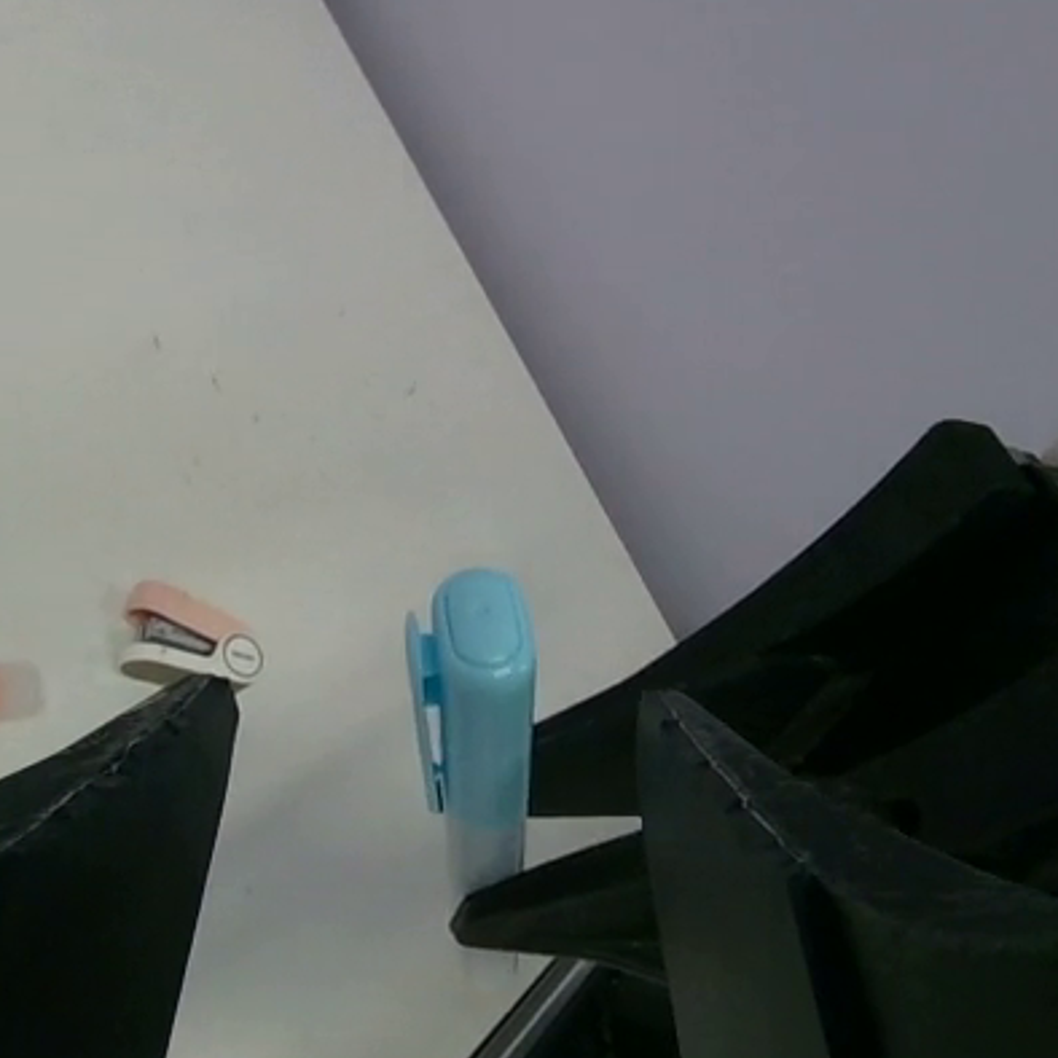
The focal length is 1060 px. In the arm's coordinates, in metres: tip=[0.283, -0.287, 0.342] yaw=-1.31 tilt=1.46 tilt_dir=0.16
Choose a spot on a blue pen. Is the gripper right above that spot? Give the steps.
Blue pen: pixel (473, 664)
Going straight down, the gripper lands at: (427, 710)
Gap right in the picture ≈ 0.001 m
Gap up in the picture ≈ 0.005 m
Picture right, in the arm's axes = (cos(yaw), sin(yaw)) = (cos(-1.31), sin(-1.31)) = (0.258, -0.966)
Picture up, in the arm's axes = (-sin(yaw), cos(yaw)) = (0.966, 0.258)
Move = gap right × picture right + gap up × picture up = 0.001 × (0.258, -0.966) + 0.005 × (0.966, 0.258) = (0.005, 0.000) m
Target = tip + move = (0.283, -0.287) + (0.005, 0.000) = (0.288, -0.287) m
Length of the move = √(0.005² + 0.000²) = 0.005 m
Lined up (within 0.02 m)? 0.005 < 0.02, so yes
